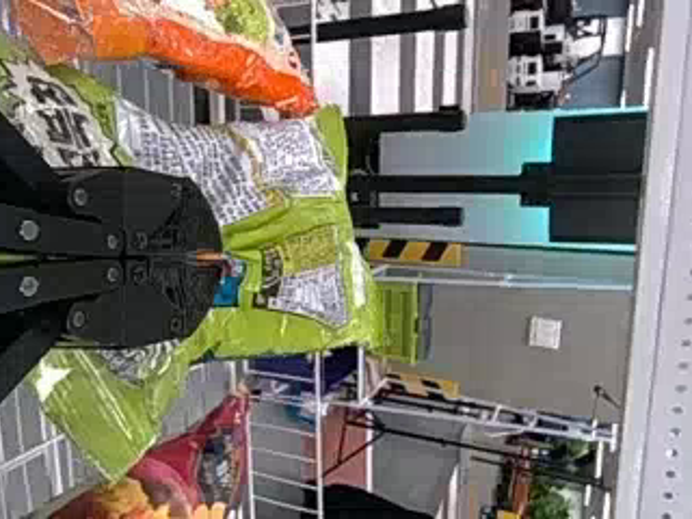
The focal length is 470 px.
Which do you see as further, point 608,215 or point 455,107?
point 455,107

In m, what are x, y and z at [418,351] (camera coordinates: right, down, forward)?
(0.291, 0.366, 1.854)

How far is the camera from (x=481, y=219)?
1958 mm

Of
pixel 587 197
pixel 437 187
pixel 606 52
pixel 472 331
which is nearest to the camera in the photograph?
pixel 587 197

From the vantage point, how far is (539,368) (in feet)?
6.303

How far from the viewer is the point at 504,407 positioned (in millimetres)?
2019

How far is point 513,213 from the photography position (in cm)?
189.5

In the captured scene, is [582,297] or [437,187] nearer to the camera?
[437,187]

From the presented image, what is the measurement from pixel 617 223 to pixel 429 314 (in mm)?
922

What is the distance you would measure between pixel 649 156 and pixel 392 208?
1.293 m

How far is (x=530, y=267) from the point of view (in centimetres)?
190.6

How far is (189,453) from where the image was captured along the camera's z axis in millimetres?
347

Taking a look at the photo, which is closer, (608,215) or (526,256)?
(608,215)

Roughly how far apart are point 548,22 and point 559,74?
938mm

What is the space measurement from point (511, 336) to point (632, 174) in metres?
1.044

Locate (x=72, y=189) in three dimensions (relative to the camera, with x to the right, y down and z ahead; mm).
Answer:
(-72, -19, 129)

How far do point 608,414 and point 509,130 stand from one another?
118.8cm

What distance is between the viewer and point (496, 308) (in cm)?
198.6

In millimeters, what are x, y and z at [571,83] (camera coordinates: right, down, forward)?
(4360, -3402, 8685)

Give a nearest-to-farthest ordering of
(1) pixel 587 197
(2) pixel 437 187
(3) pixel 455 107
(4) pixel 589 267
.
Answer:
(1) pixel 587 197, (2) pixel 437 187, (3) pixel 455 107, (4) pixel 589 267

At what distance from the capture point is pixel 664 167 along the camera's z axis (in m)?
0.283

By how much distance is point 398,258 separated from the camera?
2.065 metres

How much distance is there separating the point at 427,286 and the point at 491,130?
698 mm
